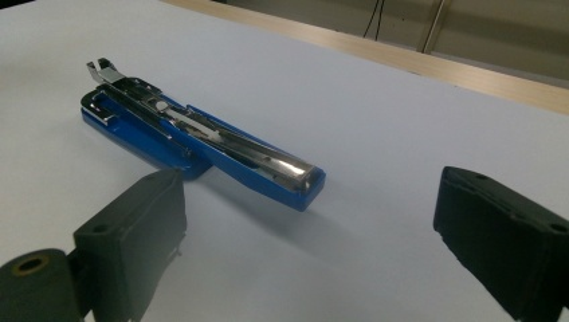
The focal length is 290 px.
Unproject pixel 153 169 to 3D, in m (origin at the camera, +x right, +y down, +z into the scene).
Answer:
(-0.091, 0.007, 0.203)

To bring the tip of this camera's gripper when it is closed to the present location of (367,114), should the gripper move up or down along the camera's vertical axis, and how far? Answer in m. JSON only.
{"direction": "up", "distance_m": 0.046}

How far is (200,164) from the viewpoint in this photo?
0.644ft

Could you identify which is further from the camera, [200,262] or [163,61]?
[163,61]

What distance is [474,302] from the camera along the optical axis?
144mm

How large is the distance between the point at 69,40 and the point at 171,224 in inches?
15.22

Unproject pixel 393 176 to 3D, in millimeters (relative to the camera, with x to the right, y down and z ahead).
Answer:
(76, 11, 202)

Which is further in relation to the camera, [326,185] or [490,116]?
[490,116]

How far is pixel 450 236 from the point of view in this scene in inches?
3.48

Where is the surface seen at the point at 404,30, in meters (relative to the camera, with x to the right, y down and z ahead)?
(0.525, -0.567, 1.263)

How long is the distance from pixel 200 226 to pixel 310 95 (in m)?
0.158

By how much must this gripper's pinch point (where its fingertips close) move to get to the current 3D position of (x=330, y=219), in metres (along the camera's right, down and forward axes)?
(0.020, 0.029, 0.065)

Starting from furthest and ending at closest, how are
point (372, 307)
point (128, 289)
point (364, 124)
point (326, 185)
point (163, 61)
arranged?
point (163, 61)
point (364, 124)
point (326, 185)
point (372, 307)
point (128, 289)

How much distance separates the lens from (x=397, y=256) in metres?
0.160

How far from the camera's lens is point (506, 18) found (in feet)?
3.557

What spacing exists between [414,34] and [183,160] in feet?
4.434

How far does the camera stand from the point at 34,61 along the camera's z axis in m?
0.312

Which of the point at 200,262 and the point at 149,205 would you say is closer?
the point at 149,205

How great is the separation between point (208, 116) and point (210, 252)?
88 mm

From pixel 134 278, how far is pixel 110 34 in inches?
15.56

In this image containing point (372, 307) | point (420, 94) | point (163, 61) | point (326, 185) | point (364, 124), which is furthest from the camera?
point (163, 61)

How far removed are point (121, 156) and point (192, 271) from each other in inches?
4.37

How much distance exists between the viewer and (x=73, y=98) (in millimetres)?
264

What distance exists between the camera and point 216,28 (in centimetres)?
37.6

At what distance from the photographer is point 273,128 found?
23.7cm

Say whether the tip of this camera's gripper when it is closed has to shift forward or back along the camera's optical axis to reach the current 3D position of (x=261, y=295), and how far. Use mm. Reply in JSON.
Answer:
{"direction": "forward", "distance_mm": 33}

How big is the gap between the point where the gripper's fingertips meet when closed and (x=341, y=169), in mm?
99
